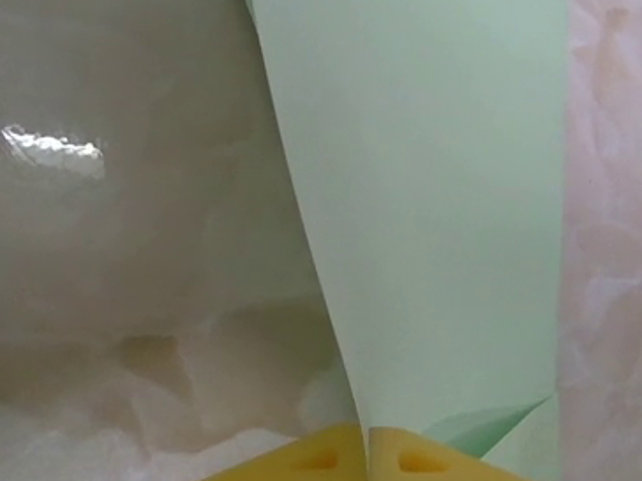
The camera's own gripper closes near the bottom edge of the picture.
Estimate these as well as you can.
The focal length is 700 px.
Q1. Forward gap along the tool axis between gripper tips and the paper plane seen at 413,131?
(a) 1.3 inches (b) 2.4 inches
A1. b

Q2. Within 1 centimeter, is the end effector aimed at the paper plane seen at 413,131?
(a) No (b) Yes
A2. a

